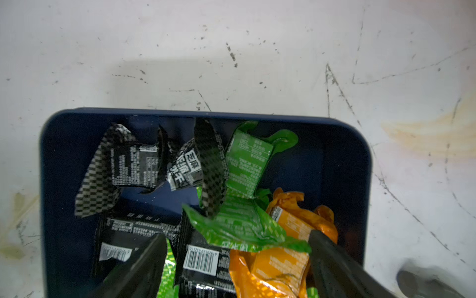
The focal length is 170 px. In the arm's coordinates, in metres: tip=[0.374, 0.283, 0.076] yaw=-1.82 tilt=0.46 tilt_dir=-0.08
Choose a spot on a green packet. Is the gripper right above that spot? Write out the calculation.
Green packet: at (242, 229)
Going straight down, the gripper lands at: (236, 240)
Offset right in the picture ≈ 0.003 m
Offset up in the picture ≈ 0.005 m
Picture right, in the arm's axes = (cos(yaw), sin(yaw)) = (cos(-1.82), sin(-1.82)) = (-0.247, -0.969)
Picture up, in the arm's axes = (-sin(yaw), cos(yaw)) = (0.969, -0.247)
Move = offset right * picture right + offset up * picture up = 0.003 * (-0.247, -0.969) + 0.005 * (0.969, -0.247) = (0.004, -0.004) m
Goal = tip + move = (0.374, 0.283) + (0.004, -0.004) = (0.378, 0.279) m
Distance to move = sqrt(0.004^2 + (-0.004)^2) = 0.006 m
Lined up (within 0.02 m)? 0.006 < 0.02, so yes
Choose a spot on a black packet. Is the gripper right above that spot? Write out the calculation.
Black packet: at (202, 271)
Going straight down, the gripper lands at: (236, 240)
Offset right in the picture ≈ -0.028 m
Offset up in the picture ≈ -0.036 m
Picture right, in the arm's axes = (cos(yaw), sin(yaw)) = (cos(-1.82), sin(-1.82)) = (-0.247, -0.969)
Picture up, in the arm's axes = (-sin(yaw), cos(yaw)) = (0.969, -0.247)
Move = offset right * picture right + offset up * picture up = -0.028 * (-0.247, -0.969) + (-0.036) * (0.969, -0.247) = (-0.028, 0.036) m
Goal = tip + move = (0.374, 0.283) + (-0.028, 0.036) = (0.346, 0.319) m
Distance to move = sqrt((-0.028)^2 + 0.036^2) = 0.046 m
Lined up (within 0.02 m)? 0.046 >= 0.02, so no
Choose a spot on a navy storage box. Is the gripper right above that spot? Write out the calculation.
Navy storage box: at (324, 168)
Going straight down, the gripper lands at: (236, 240)
Offset right in the picture ≈ 0.069 m
Offset up in the picture ≈ 0.034 m
Picture right, in the arm's axes = (cos(yaw), sin(yaw)) = (cos(-1.82), sin(-1.82)) = (-0.247, -0.969)
Picture up, in the arm's axes = (-sin(yaw), cos(yaw)) = (0.969, -0.247)
Move = offset right * picture right + offset up * picture up = 0.069 * (-0.247, -0.969) + 0.034 * (0.969, -0.247) = (0.016, -0.075) m
Goal = tip + move = (0.374, 0.283) + (0.016, -0.075) = (0.390, 0.208) m
Distance to move = sqrt(0.016^2 + (-0.075)^2) = 0.077 m
Lined up (within 0.02 m)? 0.077 >= 0.02, so no
